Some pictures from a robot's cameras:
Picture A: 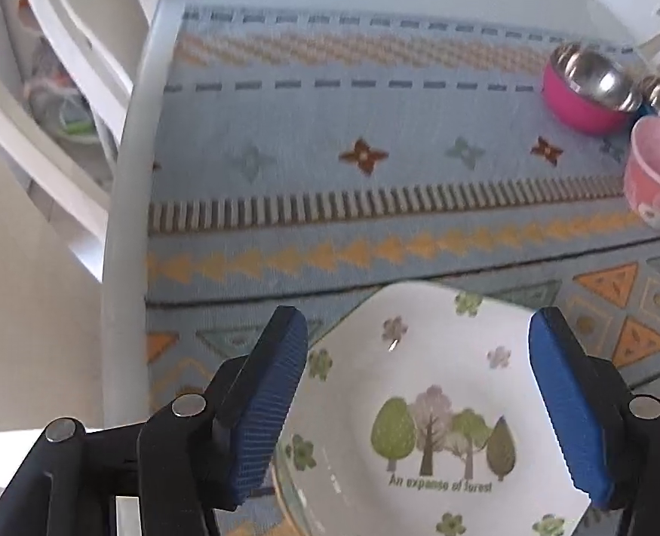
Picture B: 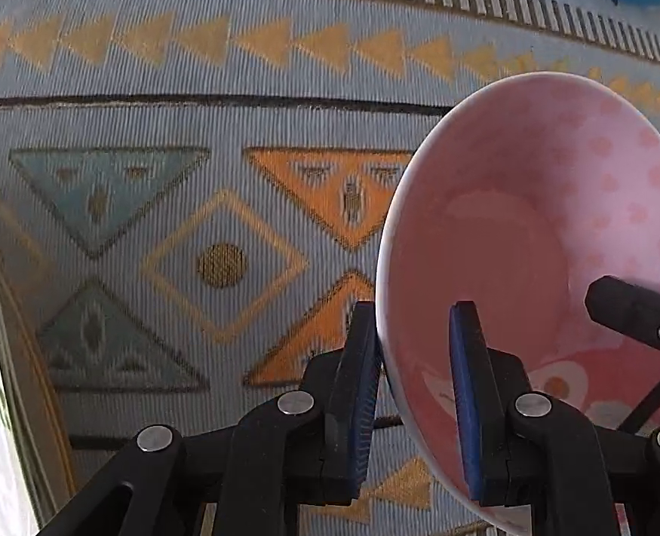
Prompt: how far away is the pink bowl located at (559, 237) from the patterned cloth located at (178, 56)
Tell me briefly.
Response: ~18 cm

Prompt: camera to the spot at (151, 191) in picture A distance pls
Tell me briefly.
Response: Maybe 35 cm.

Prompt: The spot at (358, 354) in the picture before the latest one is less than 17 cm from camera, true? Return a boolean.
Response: False

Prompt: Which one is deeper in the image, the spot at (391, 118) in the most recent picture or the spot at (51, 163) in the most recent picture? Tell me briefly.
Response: The spot at (391, 118) in the most recent picture is more distant.

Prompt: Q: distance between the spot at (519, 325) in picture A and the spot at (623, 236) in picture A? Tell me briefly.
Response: My estimate is 21 cm.

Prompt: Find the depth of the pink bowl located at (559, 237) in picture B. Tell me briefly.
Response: I'd estimate 18 cm.

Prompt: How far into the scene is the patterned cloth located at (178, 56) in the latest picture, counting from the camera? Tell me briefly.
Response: Depth: 17 cm.

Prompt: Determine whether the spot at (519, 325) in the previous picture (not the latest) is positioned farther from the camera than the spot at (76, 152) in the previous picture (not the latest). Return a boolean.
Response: False

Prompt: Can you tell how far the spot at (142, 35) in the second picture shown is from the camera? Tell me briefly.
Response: 17 cm, roughly.

